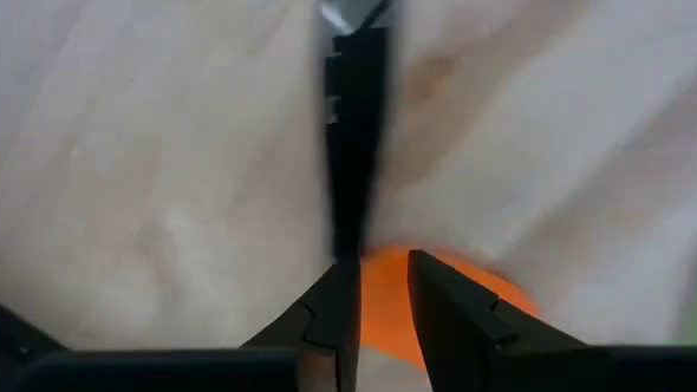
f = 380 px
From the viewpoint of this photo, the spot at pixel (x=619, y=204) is 4.4 inches away.
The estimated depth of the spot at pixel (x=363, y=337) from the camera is 5.2 inches.
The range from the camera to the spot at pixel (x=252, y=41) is 4.2 inches.
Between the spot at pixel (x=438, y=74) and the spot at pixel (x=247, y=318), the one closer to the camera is the spot at pixel (x=438, y=74).
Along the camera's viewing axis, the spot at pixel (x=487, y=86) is 4.1 inches out.
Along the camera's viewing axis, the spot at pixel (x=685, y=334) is 4.8 inches out.
